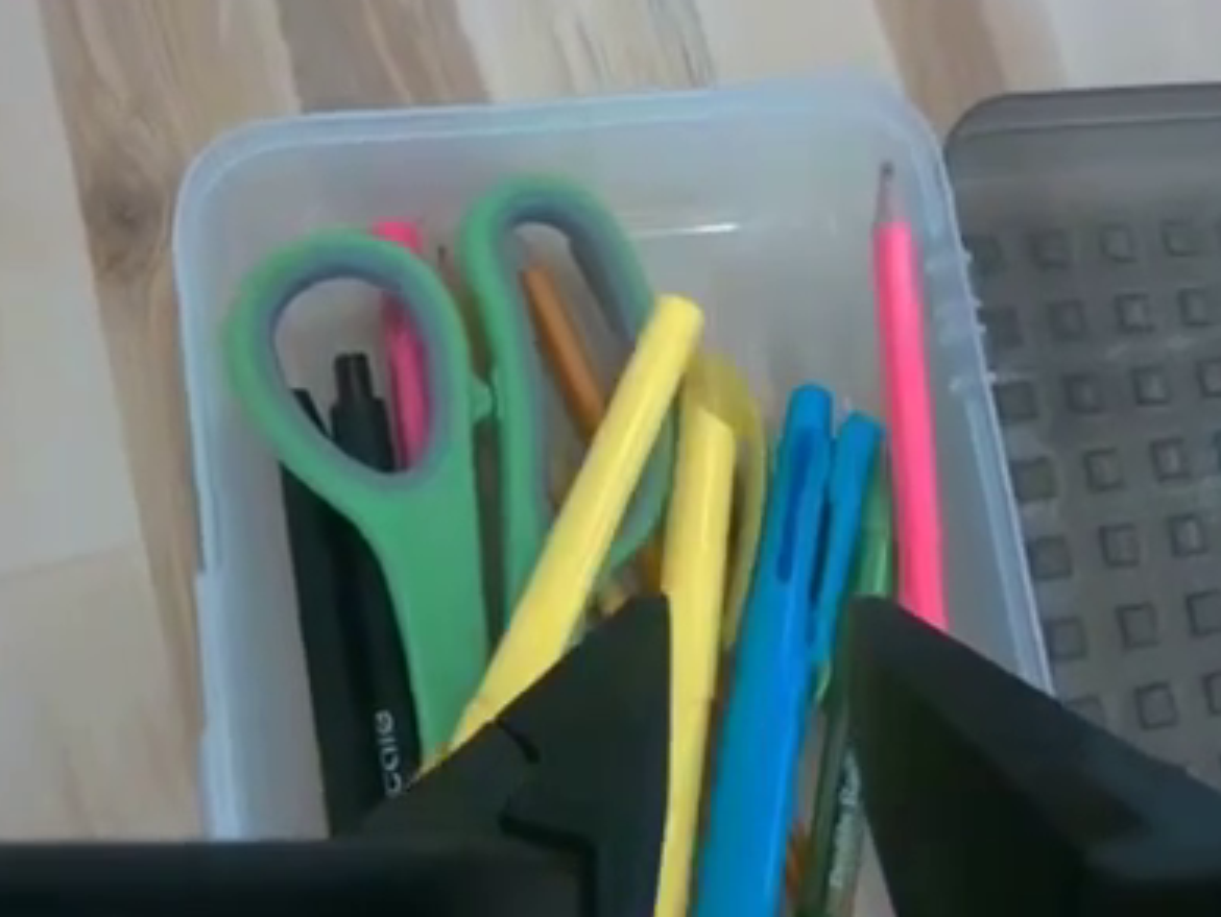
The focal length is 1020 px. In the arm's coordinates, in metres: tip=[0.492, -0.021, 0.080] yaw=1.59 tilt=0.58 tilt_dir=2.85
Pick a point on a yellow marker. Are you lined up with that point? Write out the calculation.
Yellow marker: pixel (552, 599)
Going straight down, the gripper lands at: (631, 645)
Error right in the picture ≈ -0.018 m
Error up in the picture ≈ 0.006 m
Picture right, in the arm's axes = (cos(yaw), sin(yaw)) = (cos(1.59), sin(1.59)) = (-0.019, 1.000)
Picture up, in the arm's axes = (-sin(yaw), cos(yaw)) = (-1.000, -0.019)
Move = error right × picture right + error up × picture up = -0.018 × (-0.019, 1.000) + 0.006 × (-1.000, -0.019) = (-0.006, -0.018) m
New position = tip + move = (0.492, -0.021) + (-0.006, -0.018) = (0.486, -0.039) m
Length of the move = √((-0.006)² + (-0.018)²) = 0.019 m
Lined up (within 0.02 m)? 0.019 < 0.02, so yes
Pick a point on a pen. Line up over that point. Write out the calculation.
Pen: pixel (824, 464)
Going straight down, the gripper lands at: (631, 645)
Error right in the picture ≈ 0.032 m
Error up in the picture ≈ 0.031 m
Picture right, in the arm's axes = (cos(yaw), sin(yaw)) = (cos(1.59), sin(1.59)) = (-0.019, 1.000)
Picture up, in the arm's axes = (-sin(yaw), cos(yaw)) = (-1.000, -0.019)
Move = error right × picture right + error up × picture up = 0.032 × (-0.019, 1.000) + 0.031 × (-1.000, -0.019) = (-0.032, 0.031) m
New position = tip + move = (0.492, -0.021) + (-0.032, 0.031) = (0.460, 0.010) m
Length of the move = √((-0.032)² + 0.031²) = 0.045 m
Lined up before moving (within 0.02 m)? 0.045 ≥ 0.02, so no
